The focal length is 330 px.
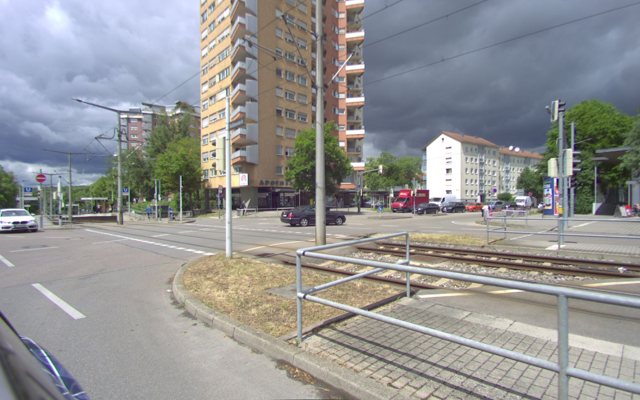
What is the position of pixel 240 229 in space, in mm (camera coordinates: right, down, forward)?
(-4751, 1879, 21095)

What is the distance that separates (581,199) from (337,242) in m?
37.5

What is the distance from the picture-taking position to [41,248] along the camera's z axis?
39.2ft

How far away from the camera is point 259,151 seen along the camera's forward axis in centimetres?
4545

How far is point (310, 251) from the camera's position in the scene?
10.1 meters

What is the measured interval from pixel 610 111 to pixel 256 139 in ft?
145

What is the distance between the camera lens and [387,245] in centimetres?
1242

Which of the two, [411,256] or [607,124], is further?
[607,124]

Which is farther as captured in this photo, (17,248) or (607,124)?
(607,124)

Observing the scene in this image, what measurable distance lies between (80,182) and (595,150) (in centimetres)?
6837

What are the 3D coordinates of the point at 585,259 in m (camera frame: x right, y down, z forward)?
(6.78, 1.48, 8.35)

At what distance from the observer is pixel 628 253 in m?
8.79

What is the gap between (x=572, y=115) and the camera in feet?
139

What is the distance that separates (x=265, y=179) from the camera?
4624cm

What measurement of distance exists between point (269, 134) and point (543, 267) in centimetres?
4200

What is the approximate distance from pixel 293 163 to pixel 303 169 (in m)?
2.67

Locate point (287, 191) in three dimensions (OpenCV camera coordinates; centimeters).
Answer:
(-390, -105, 4769)

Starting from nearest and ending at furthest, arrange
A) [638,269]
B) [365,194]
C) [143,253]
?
[638,269], [143,253], [365,194]

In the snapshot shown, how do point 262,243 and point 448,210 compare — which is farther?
point 448,210

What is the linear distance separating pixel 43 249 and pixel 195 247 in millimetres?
5307

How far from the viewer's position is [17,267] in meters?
8.12

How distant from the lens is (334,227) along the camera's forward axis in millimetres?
22363

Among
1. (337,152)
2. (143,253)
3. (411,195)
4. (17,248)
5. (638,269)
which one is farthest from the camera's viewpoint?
(411,195)
